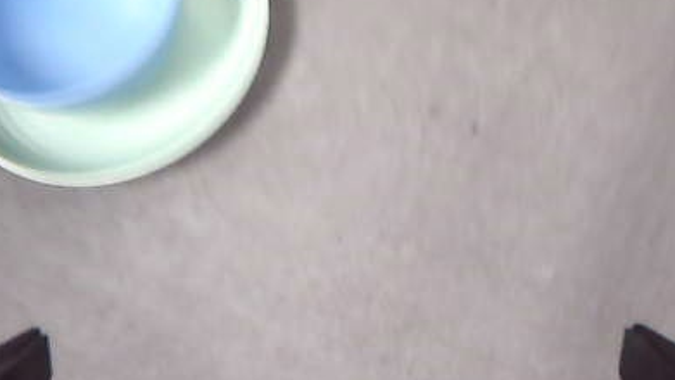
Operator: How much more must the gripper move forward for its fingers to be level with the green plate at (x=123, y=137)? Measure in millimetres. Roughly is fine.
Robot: ~321 millimetres
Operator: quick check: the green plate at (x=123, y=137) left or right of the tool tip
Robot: Left
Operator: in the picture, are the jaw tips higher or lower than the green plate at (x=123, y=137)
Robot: Lower
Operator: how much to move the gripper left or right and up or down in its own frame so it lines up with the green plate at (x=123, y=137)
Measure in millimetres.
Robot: 122 millimetres left, 75 millimetres down
